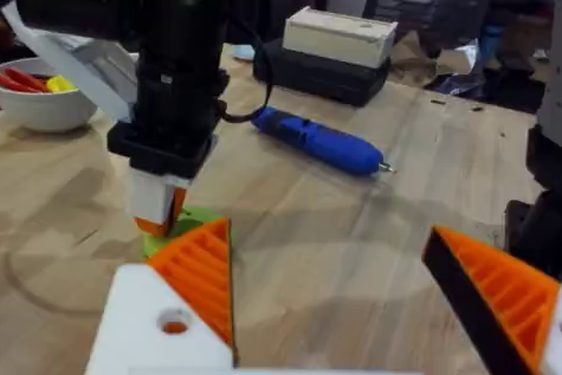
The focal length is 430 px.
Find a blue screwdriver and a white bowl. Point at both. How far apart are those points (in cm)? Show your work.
Blue screwdriver: at (330, 146), depth ≈ 57.1 cm
White bowl: at (59, 111), depth ≈ 56.1 cm
Gap across the image ≈ 35.8 cm
Depth gap = 57.1 - 56.1 = 1.0 cm
Total distance = sqrt(gap across the image^2 + depth gap^2) = sqrt(35.8^2 + 1.0^2) = 35.8 cm
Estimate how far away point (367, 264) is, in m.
0.435
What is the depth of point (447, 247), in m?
0.176
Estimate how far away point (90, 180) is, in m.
0.520
